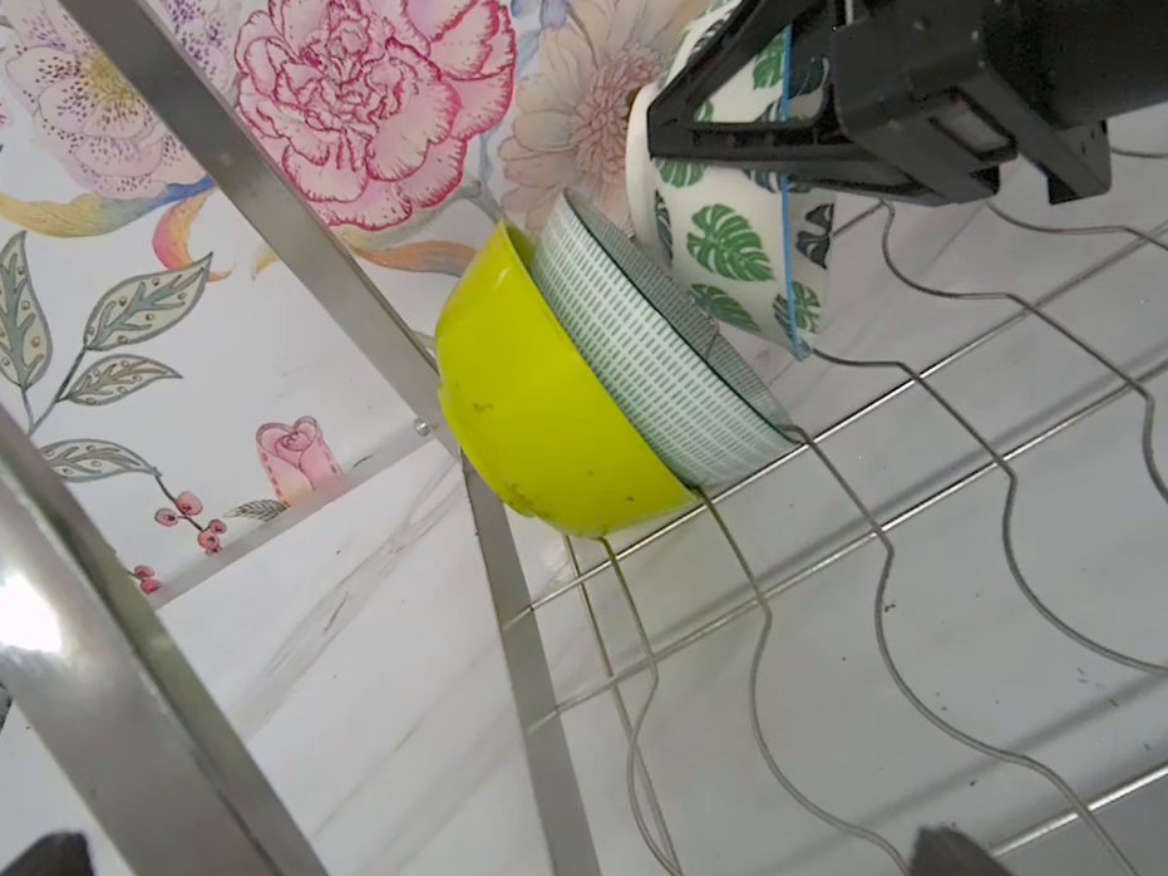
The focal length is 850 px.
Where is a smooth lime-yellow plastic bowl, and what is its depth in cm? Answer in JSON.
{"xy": [552, 443], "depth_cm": 25.2}
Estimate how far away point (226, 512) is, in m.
0.554
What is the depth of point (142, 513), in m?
0.547
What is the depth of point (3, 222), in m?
0.439
